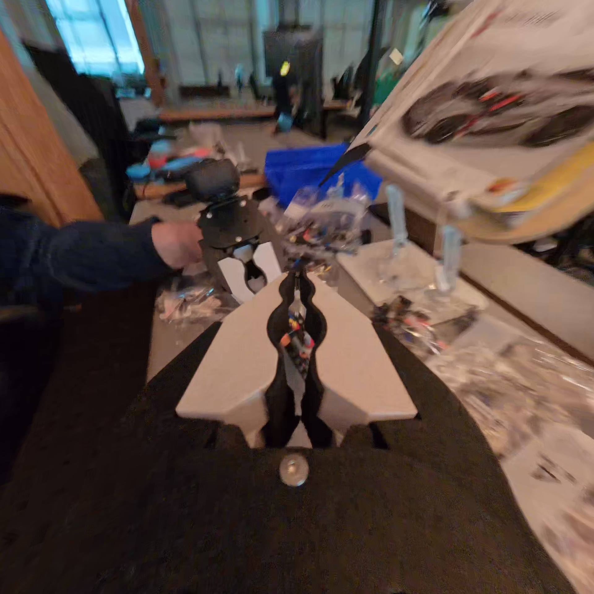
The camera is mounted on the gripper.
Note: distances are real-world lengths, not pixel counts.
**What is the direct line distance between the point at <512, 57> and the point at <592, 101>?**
About 115 millimeters

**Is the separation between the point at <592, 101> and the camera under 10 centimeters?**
No

